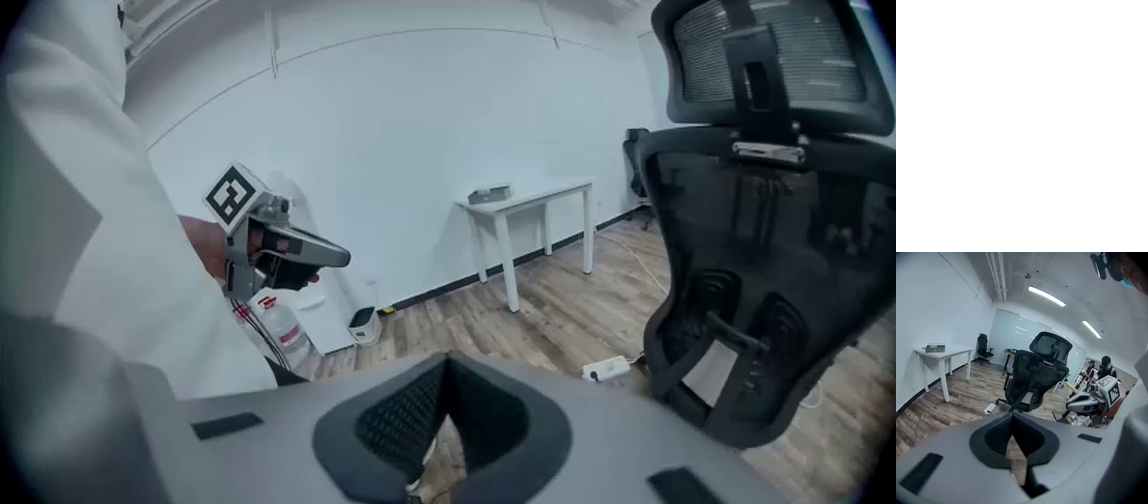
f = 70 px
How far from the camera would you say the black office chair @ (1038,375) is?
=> 67 centimeters
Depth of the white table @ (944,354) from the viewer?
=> 48 centimeters
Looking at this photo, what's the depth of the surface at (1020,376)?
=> 68 centimeters
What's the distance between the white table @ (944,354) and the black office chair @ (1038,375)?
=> 94 centimeters
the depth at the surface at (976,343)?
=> 198 centimeters
